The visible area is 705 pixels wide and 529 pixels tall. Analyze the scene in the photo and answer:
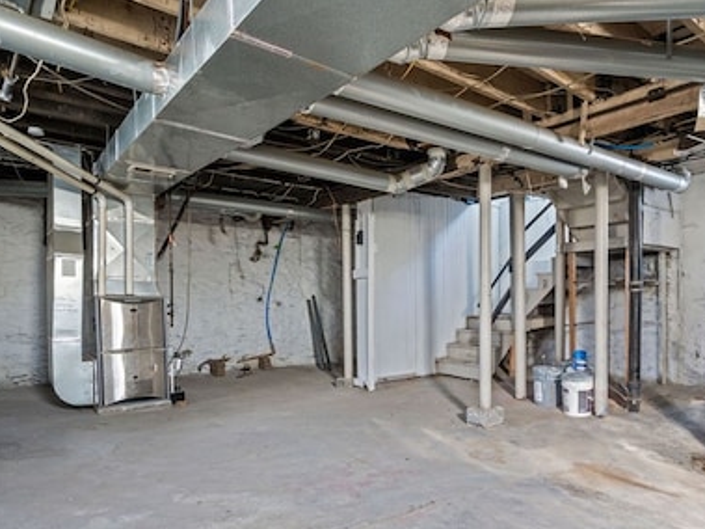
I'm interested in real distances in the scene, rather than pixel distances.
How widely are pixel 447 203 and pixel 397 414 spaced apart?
9.72 ft

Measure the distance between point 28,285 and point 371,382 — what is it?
12.7ft

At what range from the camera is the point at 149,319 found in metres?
4.72

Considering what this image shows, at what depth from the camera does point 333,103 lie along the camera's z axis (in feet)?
8.72

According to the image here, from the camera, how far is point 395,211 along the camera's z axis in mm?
5608

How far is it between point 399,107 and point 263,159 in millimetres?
1497

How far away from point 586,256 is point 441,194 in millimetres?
1826

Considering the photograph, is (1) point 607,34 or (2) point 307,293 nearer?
(1) point 607,34

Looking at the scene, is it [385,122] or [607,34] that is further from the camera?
[385,122]

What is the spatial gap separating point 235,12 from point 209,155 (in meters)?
1.53

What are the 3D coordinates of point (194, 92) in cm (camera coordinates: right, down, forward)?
(-60, -68, 214)

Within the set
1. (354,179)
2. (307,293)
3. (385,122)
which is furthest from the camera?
(307,293)

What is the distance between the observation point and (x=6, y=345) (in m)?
5.87

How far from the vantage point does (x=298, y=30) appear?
63.6 inches

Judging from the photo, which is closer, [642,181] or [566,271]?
[642,181]

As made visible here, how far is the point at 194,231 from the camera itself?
6.70 m

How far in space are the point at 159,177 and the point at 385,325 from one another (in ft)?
8.95

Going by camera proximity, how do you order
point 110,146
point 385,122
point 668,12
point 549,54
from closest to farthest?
point 668,12, point 549,54, point 385,122, point 110,146

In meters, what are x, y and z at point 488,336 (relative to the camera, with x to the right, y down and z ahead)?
(1.14, 0.59, 3.91)

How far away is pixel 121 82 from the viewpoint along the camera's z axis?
7.43ft

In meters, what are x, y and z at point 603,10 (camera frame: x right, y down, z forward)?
(0.85, -0.85, 1.57)

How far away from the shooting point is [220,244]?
6.85m

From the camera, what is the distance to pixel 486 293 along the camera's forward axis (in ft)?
13.0
